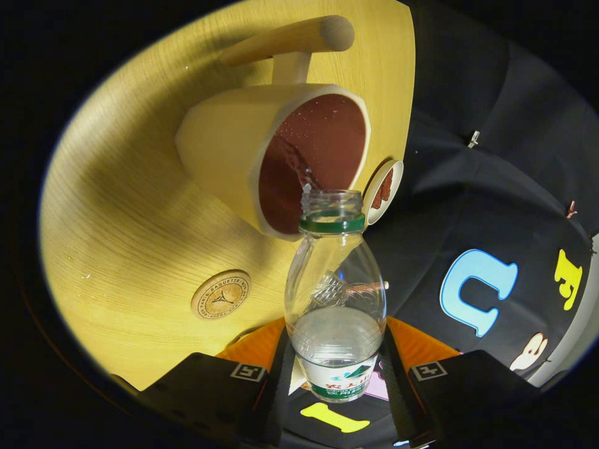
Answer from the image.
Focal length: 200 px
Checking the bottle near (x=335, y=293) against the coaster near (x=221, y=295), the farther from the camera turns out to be the coaster.
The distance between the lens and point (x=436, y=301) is 505 mm.
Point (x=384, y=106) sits 306 mm from the camera.
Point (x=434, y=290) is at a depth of 523 mm.
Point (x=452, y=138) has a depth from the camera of 666 mm.
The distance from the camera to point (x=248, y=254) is 254 mm.
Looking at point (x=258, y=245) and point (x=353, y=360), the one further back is point (x=258, y=245).
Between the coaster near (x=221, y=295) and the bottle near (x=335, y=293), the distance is 203 mm.
